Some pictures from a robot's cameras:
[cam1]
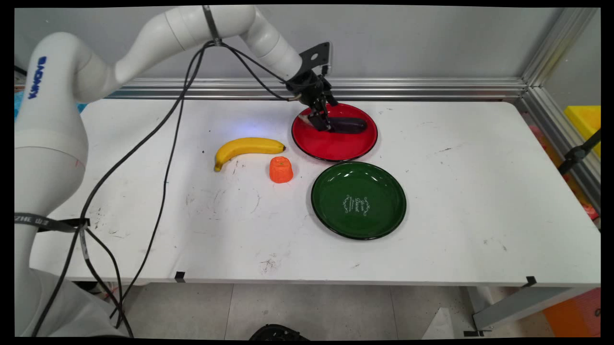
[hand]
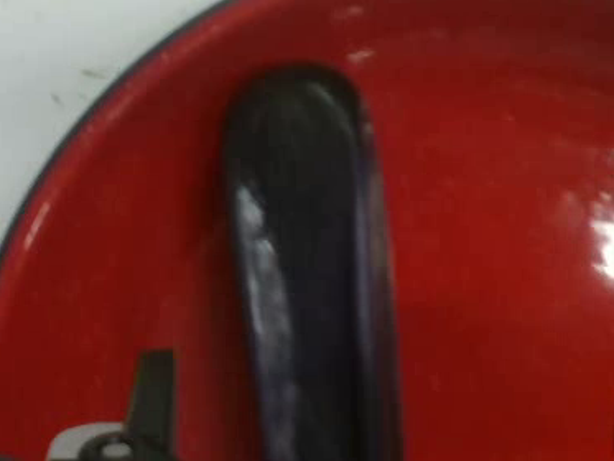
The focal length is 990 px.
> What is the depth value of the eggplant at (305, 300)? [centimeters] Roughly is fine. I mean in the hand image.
24 cm
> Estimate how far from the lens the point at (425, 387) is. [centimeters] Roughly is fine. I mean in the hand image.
26 cm
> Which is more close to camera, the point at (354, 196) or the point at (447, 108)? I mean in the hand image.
the point at (354, 196)
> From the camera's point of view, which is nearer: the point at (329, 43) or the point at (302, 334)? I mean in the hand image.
the point at (302, 334)
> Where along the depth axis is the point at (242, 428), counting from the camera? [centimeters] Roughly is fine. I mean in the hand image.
26 cm
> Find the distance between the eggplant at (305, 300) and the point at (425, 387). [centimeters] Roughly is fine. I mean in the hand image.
5 cm
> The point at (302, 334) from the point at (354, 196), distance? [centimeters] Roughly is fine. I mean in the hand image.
4 cm
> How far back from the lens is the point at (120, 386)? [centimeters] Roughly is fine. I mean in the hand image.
27 cm
